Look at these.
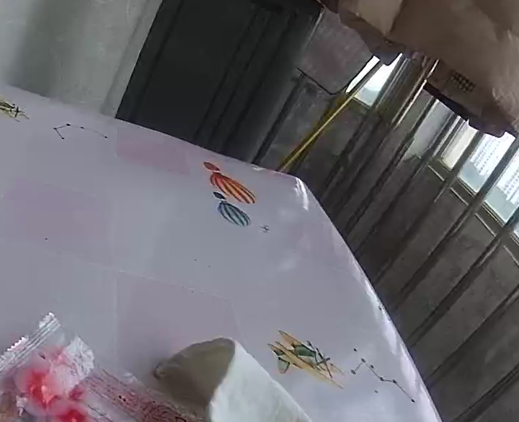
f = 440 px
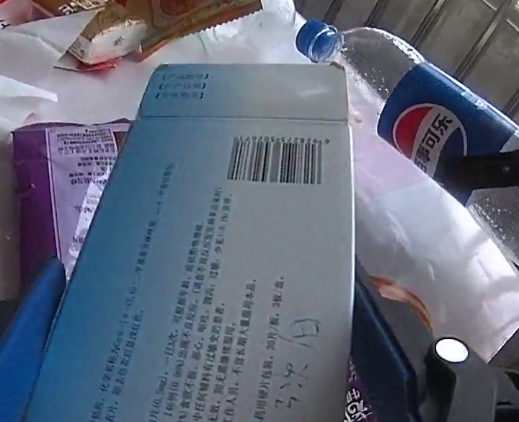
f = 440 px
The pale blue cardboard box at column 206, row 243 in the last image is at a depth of 10 centimetres.
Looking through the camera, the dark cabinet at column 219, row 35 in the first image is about 89 centimetres away.
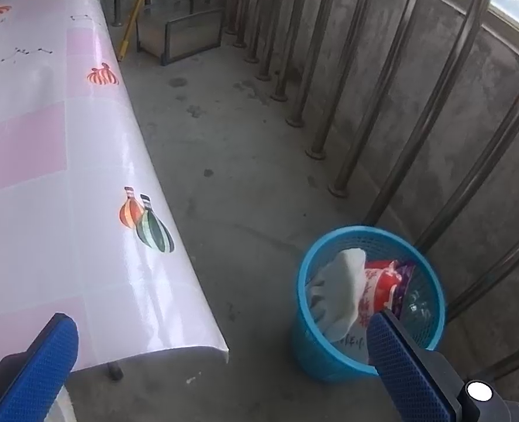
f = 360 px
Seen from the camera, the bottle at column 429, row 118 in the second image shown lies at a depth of 22 centimetres.
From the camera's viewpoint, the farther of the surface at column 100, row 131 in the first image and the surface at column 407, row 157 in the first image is the surface at column 407, row 157 in the first image.
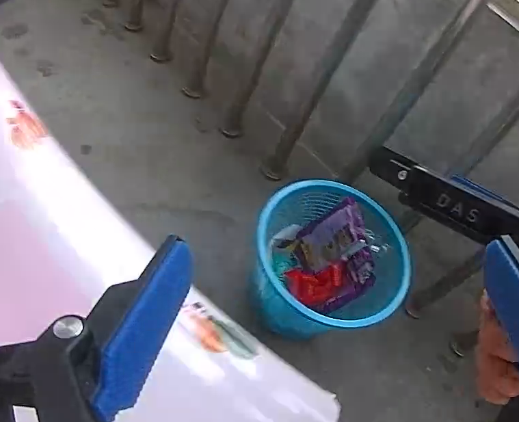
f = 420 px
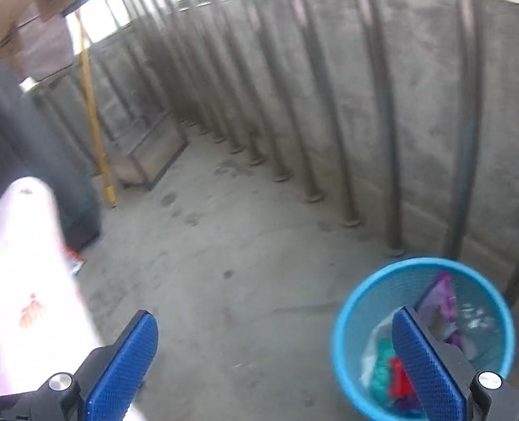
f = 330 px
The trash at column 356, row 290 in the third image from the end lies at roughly 47 centimetres from the camera.
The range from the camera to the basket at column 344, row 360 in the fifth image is 38 centimetres.
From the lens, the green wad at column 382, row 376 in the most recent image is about 41 centimetres away.
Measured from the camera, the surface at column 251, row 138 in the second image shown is 12 centimetres away.
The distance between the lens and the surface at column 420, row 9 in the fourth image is 62 centimetres.
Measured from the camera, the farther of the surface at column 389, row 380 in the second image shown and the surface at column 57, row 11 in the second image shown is the surface at column 57, row 11 in the second image shown.
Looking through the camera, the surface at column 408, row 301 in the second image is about 25 centimetres away.
